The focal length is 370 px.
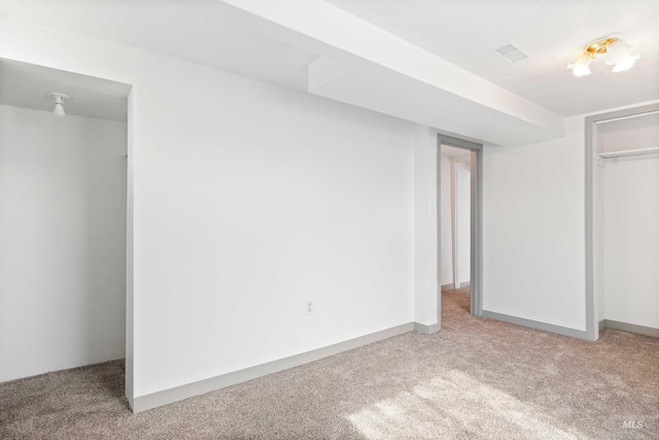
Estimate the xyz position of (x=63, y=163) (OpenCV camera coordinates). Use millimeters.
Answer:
(-2101, -447, 2906)

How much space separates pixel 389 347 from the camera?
340 cm

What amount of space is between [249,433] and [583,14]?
2867mm

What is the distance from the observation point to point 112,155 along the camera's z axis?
3.12 m

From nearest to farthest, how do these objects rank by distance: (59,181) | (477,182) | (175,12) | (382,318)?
(175,12) → (59,181) → (382,318) → (477,182)

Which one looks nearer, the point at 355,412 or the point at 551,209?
the point at 355,412

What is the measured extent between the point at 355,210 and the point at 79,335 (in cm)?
253

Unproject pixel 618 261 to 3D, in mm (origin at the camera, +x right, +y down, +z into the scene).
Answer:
(3127, 446, 3986)

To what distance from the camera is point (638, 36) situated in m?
2.14

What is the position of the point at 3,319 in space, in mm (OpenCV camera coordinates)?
(-2370, 726, 2678)

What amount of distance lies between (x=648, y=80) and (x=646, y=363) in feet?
7.47

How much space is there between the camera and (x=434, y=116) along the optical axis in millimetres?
3061

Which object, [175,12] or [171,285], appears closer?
[175,12]

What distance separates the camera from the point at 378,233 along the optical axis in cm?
365

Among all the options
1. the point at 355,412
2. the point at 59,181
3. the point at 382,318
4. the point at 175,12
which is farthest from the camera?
the point at 382,318

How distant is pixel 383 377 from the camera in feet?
9.06

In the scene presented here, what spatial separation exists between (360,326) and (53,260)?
103 inches

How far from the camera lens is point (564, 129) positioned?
3818 mm

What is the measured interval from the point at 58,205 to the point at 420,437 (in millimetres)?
3060

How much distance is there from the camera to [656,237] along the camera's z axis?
12.3 ft

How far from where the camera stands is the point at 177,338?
2.44m

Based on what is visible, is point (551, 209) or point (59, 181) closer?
point (59, 181)

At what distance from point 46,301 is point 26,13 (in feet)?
6.69
